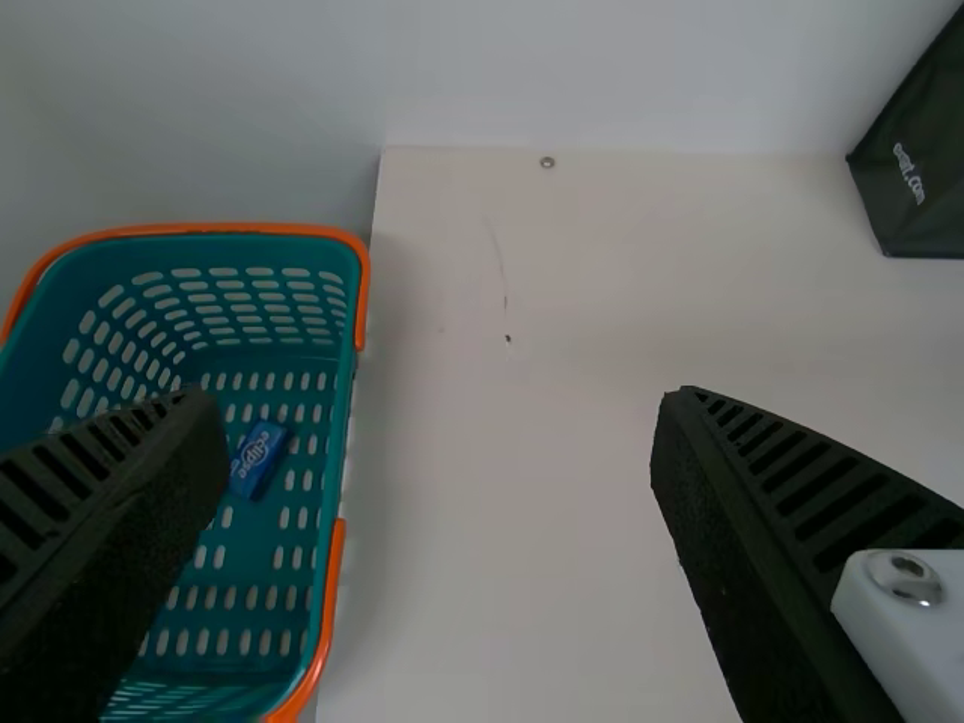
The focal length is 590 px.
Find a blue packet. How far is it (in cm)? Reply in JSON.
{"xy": [258, 457], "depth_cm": 57.6}
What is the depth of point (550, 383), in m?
0.483
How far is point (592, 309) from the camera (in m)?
0.515
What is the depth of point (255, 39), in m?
0.496
